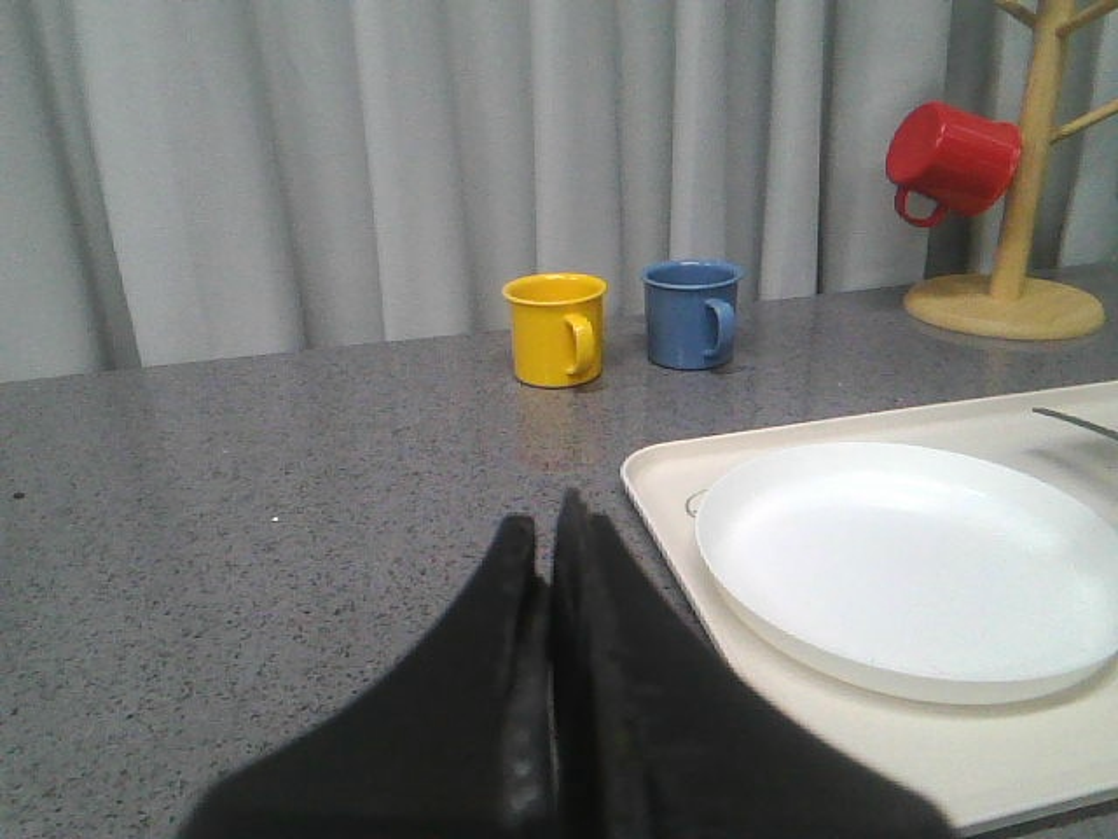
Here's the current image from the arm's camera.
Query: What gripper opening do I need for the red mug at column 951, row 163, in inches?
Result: 3.9 in.
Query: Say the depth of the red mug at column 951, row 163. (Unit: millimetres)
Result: 659 mm.
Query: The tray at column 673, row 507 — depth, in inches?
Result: 18.3 in.
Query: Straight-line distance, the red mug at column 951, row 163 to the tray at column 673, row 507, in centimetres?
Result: 38.7 cm.
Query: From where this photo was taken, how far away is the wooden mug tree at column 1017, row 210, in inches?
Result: 28.0 in.
